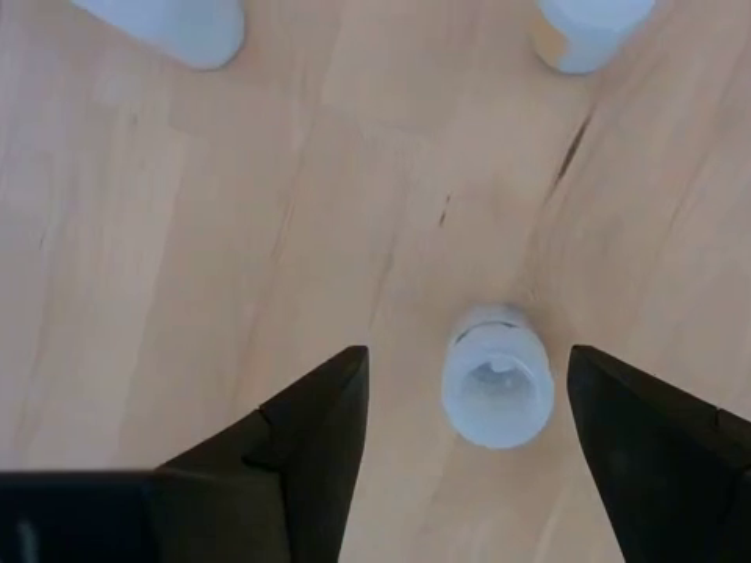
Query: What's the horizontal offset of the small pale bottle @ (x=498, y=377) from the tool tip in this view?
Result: Probably 1.2 centimeters to the right.
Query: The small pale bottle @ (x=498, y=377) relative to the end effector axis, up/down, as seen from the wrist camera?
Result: You need 1.7 centimeters down.
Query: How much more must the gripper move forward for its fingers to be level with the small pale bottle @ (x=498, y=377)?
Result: The small pale bottle @ (x=498, y=377): 2.8 centimeters.
